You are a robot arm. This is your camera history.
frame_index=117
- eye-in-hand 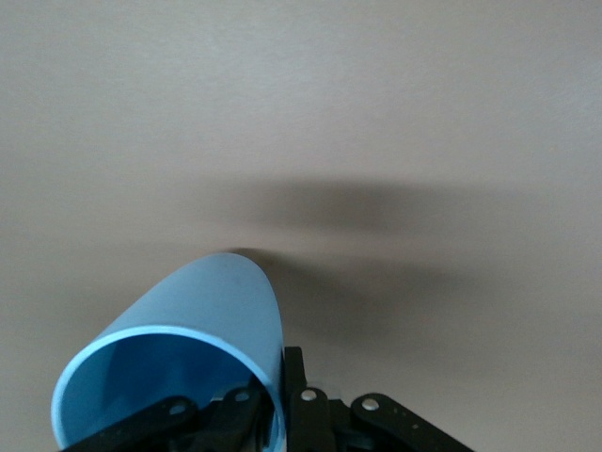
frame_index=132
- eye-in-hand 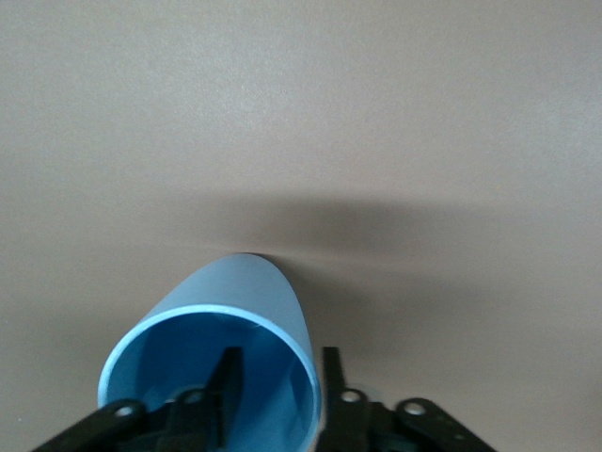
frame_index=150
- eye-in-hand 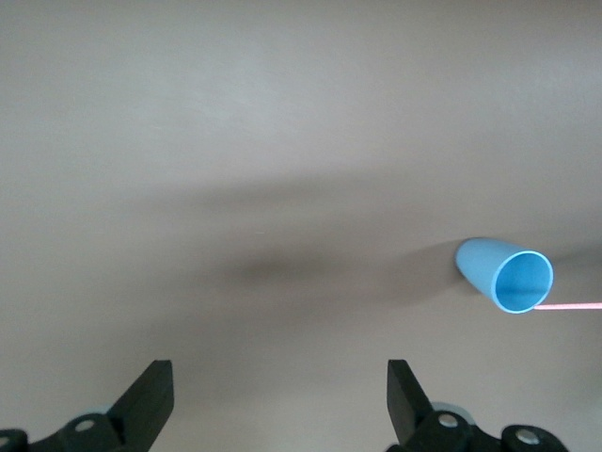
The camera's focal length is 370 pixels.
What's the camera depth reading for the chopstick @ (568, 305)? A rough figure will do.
57 cm.
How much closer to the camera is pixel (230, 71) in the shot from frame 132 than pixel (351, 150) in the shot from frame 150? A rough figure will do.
27 cm.
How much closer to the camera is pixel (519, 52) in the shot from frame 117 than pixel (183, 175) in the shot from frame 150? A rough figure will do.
24 cm.
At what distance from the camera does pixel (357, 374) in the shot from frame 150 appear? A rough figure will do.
56 cm.
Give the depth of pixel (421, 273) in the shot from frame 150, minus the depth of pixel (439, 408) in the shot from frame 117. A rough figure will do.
24 cm.
